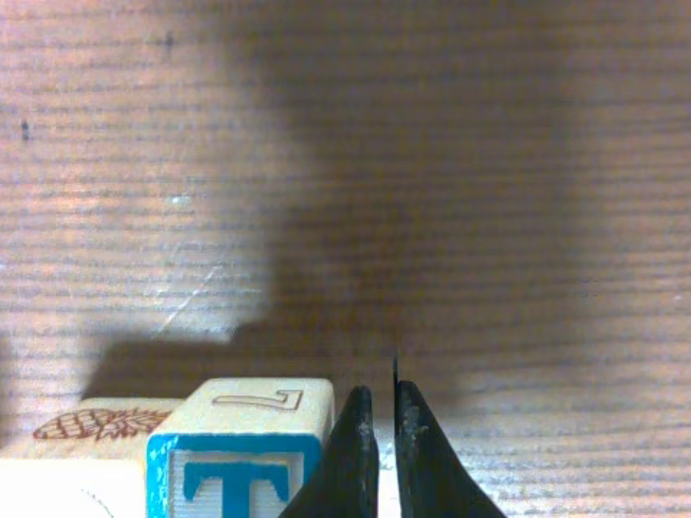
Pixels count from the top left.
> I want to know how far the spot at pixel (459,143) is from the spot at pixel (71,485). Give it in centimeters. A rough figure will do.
10 cm
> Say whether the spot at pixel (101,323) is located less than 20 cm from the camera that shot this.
Yes
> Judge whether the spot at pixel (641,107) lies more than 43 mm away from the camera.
Yes
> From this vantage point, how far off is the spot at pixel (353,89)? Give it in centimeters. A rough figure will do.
11 cm
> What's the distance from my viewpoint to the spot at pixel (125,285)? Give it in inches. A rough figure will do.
4 in
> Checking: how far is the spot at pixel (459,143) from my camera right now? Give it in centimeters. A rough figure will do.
10 cm
